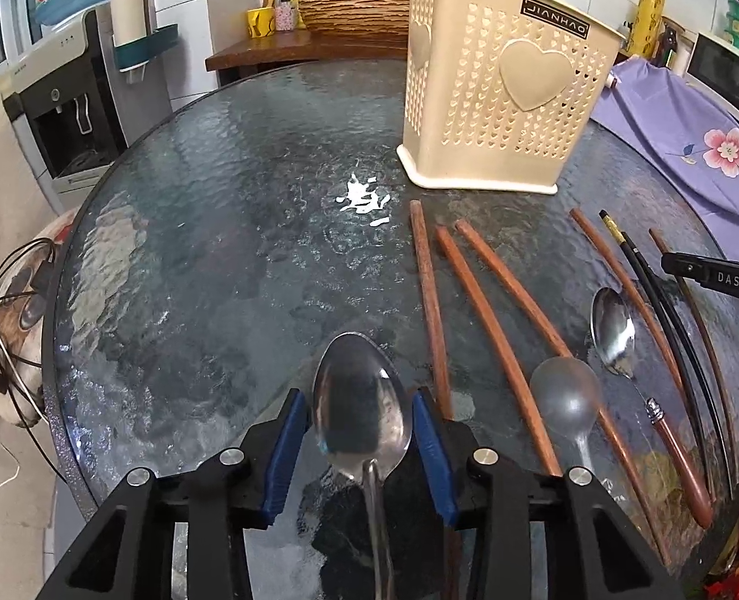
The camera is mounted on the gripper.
Which of the wooden shelf at (x=303, y=46) or the grey spoon at (x=566, y=390) is the shorter distance from the camera? The grey spoon
What's the camera depth reading for the large steel spoon at (x=362, y=411)? 11 centimeters
Can you tell how far the wood-handled spoon at (x=613, y=331) is from the camera? 14 centimeters
Depth to the point at (x=475, y=579), please. 4 centimeters
From the wooden shelf at (x=303, y=46), how far is the wood-handled spoon at (x=613, y=331)? 80 centimeters
